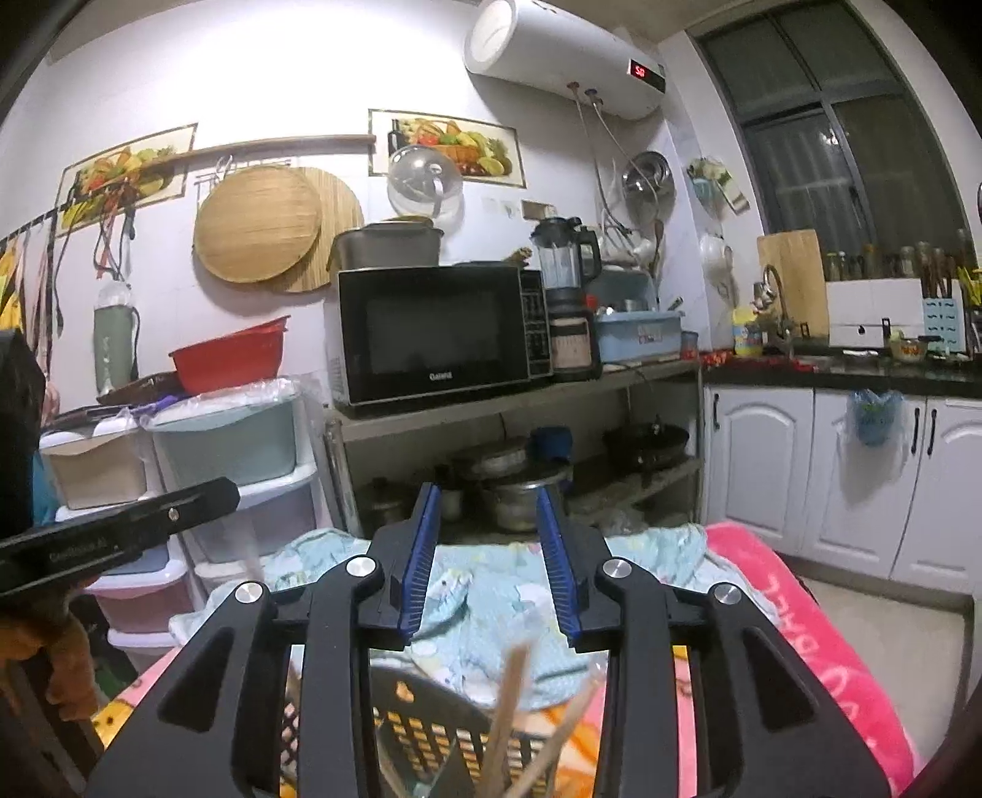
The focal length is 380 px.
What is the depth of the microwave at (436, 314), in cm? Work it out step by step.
True size ≈ 26.1 cm
Opposite edges: (433, 266), (441, 395)
Size in pixels = √((441 - 433)² + (395 - 266)²) = 129 px
Distance = focal length × true size / size in pixels = 380 × 26.1 / 129 = 76.9 cm
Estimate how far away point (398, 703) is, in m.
0.161
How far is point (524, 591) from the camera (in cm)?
40.8
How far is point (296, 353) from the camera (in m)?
0.935
